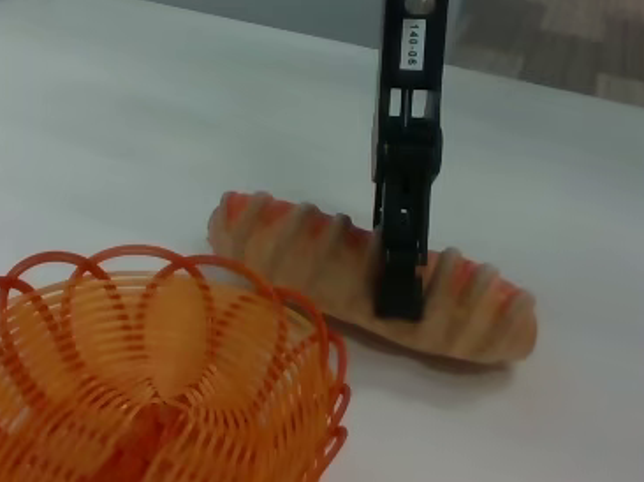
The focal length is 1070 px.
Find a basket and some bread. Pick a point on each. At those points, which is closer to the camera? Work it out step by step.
Basket: at (136, 408), depth ~ 35.4 cm
Bread: at (479, 319), depth ~ 40.6 cm
Compare the depths: 35.4 < 40.6
Closer to the camera: basket
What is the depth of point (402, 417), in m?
0.388
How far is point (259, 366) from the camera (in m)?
0.369
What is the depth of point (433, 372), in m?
0.416
